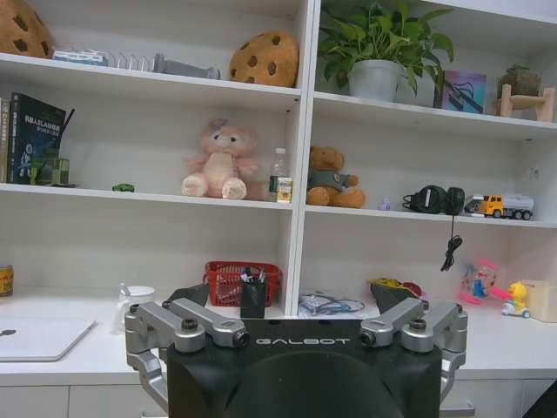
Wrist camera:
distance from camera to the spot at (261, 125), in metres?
~1.245 m
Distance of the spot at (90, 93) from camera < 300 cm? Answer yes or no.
yes
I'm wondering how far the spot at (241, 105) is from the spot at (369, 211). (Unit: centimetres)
~55.8 cm
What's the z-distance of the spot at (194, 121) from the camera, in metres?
~1.209 m
